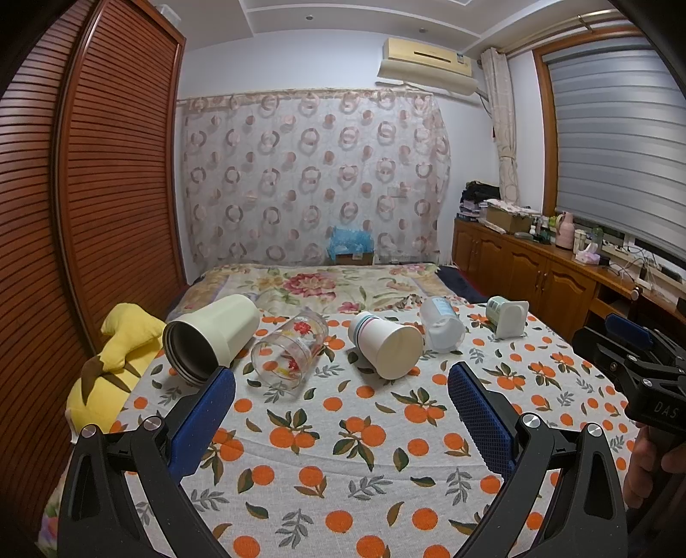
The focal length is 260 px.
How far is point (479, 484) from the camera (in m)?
0.163
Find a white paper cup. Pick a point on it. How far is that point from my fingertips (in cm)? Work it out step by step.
Where the fingertips would meet: pixel (342, 361), depth ≈ 13.1 cm
White paper cup: pixel (391, 345), depth ≈ 28.9 cm
Ahead = object depth - fingertip depth = 28.9 - 13.1 = 15.8 cm
Right of the fingertips ≈ 5.5 cm
Down from the fingertips ≈ 2.5 cm
Straight-line distance = √(ahead² + right² + down²) = √(15.8² + 5.5² + 2.5²) = 16.9 cm
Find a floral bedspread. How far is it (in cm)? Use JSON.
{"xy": [346, 289], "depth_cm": 126.7}
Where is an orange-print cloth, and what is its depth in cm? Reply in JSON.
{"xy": [356, 464], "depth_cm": 20.0}
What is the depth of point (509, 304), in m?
0.367
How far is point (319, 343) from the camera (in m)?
0.328
